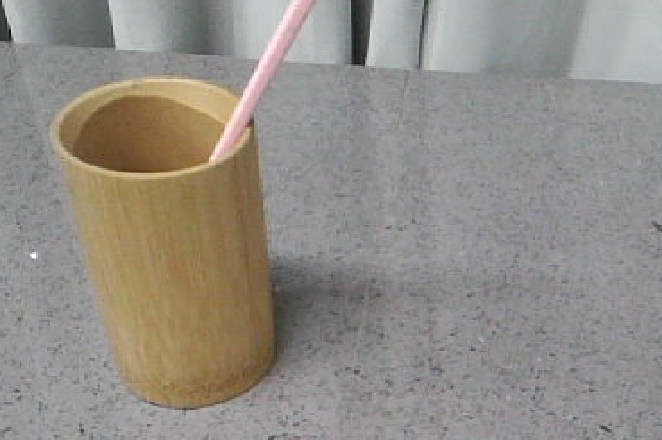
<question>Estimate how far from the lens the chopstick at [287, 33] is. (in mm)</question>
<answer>Somewhere near 332 millimeters.</answer>
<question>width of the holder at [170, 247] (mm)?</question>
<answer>roughly 77 millimeters</answer>
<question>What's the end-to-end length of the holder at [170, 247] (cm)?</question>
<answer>That's around 14.8 centimeters.</answer>
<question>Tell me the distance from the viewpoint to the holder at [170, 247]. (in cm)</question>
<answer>Its depth is about 35.0 centimeters.</answer>
